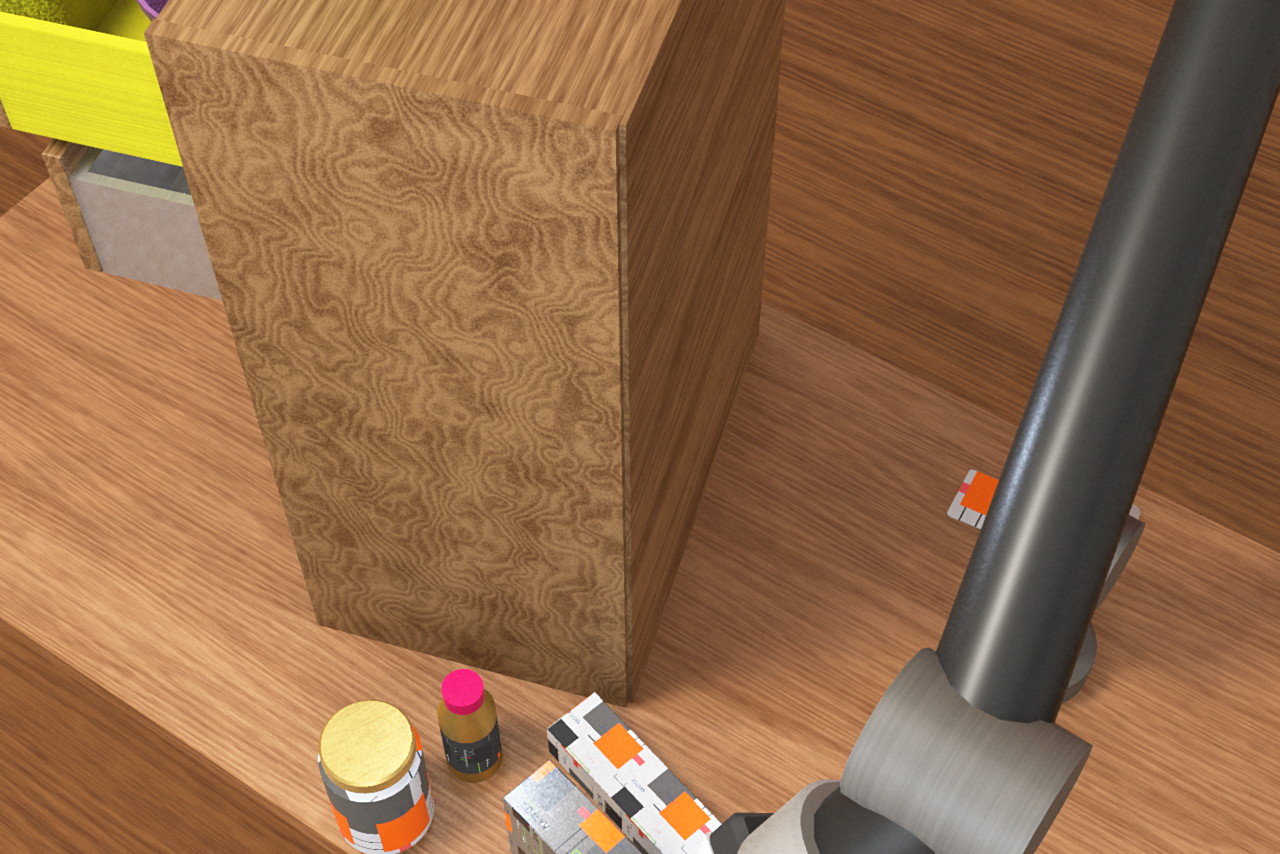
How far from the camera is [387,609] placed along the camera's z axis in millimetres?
1323

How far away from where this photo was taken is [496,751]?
128.1cm

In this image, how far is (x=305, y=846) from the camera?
2.166 meters

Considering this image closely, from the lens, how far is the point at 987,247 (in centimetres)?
278.4

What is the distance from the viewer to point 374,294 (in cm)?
101.7

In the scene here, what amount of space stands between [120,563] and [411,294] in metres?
0.537

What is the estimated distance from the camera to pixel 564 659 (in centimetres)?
130.2

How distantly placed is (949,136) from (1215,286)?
51.5 cm

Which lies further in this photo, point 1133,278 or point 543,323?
point 543,323

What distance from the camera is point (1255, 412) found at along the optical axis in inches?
101.54

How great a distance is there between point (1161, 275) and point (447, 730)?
685 mm

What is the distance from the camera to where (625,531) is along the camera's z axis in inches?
45.17

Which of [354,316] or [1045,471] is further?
[354,316]

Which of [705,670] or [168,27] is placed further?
[705,670]

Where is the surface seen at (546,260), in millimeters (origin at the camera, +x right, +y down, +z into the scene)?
(-51, -91, 947)

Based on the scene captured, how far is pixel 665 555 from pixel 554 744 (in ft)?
0.543

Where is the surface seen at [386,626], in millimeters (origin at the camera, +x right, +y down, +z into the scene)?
(-198, 156, 1346)
